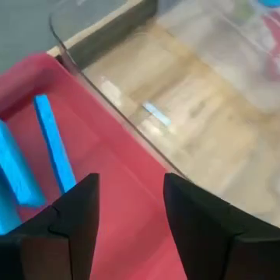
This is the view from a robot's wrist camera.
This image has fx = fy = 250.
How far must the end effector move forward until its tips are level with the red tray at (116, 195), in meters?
0.147 m
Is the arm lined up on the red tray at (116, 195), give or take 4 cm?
no
